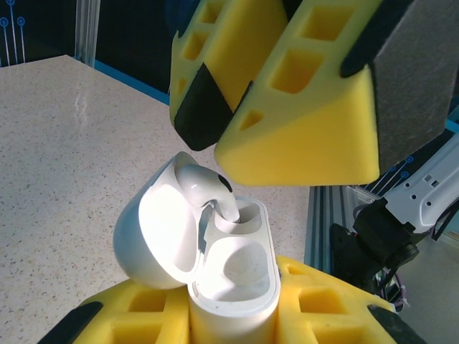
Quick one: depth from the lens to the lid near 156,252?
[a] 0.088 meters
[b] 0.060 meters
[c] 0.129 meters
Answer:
b
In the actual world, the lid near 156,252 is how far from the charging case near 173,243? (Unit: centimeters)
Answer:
0.7 centimeters
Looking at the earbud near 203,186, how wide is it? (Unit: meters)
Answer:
0.011 meters
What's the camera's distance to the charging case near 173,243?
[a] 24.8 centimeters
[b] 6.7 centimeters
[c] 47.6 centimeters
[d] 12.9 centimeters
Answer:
b
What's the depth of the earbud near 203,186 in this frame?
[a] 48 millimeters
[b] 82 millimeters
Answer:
b
